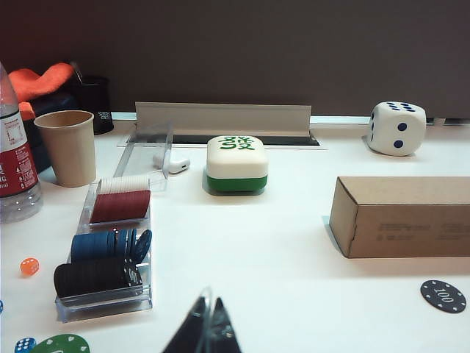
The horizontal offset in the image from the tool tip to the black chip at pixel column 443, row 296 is 196 millimetres to the right.
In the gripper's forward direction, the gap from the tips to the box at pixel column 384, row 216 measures 213 millimetres.
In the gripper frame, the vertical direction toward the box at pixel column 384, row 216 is down.
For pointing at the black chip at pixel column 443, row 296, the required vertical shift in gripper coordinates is down.
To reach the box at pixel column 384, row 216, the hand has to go right.
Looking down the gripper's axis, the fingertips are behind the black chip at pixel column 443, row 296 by 157 millimetres.
